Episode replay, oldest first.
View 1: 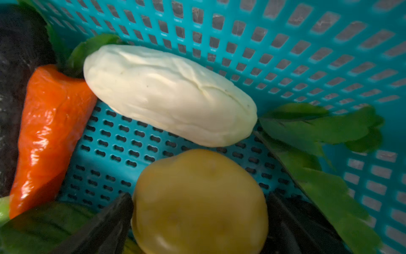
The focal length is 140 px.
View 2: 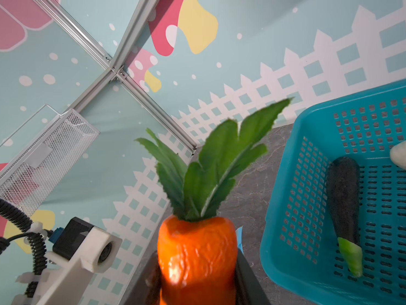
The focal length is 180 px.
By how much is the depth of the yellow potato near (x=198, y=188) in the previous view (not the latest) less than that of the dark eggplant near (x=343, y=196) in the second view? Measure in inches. 7.0 inches
